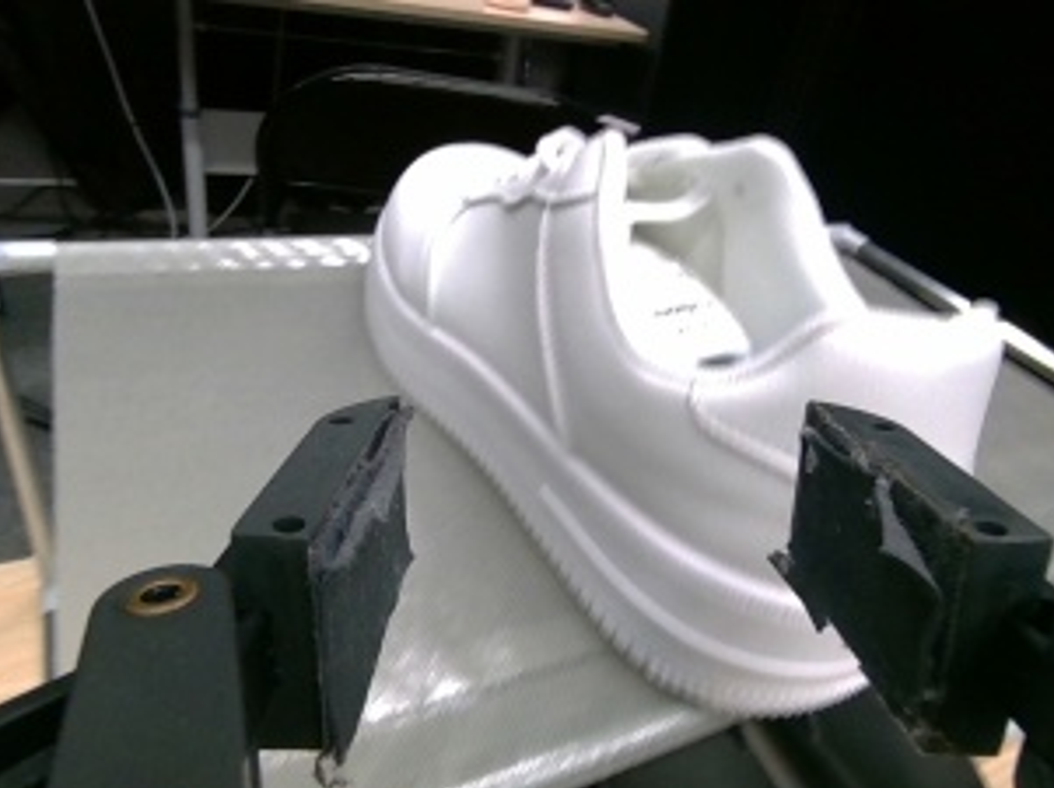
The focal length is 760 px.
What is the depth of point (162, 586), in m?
0.068
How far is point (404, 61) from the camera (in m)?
1.847
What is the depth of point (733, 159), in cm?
22.4
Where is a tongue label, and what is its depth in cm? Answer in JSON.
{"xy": [681, 327], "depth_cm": 21.7}
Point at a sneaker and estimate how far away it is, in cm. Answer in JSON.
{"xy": [618, 309], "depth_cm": 18.0}
